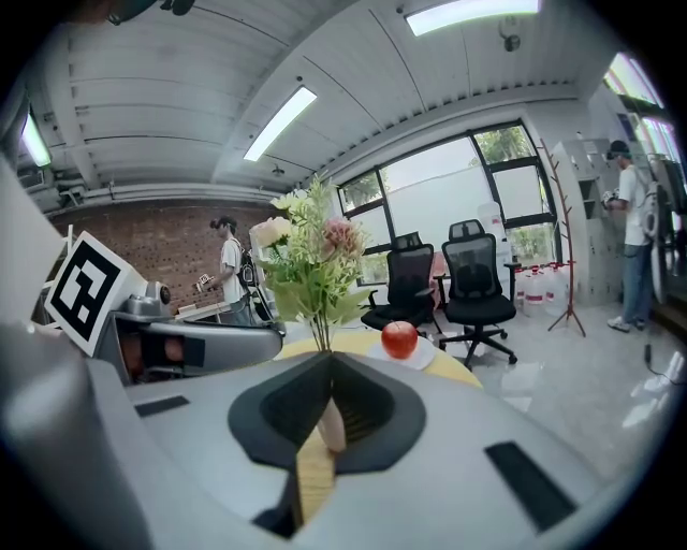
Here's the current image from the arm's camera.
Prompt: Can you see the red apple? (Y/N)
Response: Y

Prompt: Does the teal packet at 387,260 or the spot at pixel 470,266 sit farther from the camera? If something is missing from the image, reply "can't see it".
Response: can't see it

